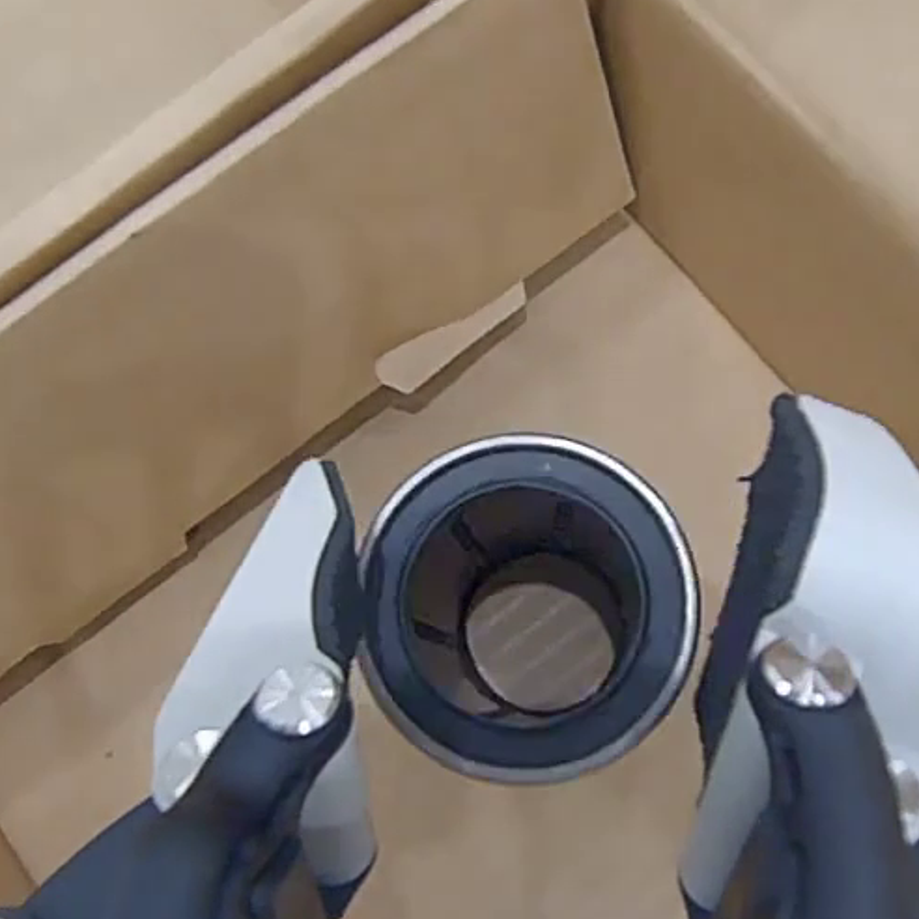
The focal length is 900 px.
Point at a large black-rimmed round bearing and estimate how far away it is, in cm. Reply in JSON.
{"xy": [587, 550], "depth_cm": 14.5}
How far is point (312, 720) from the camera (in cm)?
8.7
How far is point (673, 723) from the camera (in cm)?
19.1
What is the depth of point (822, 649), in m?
0.089
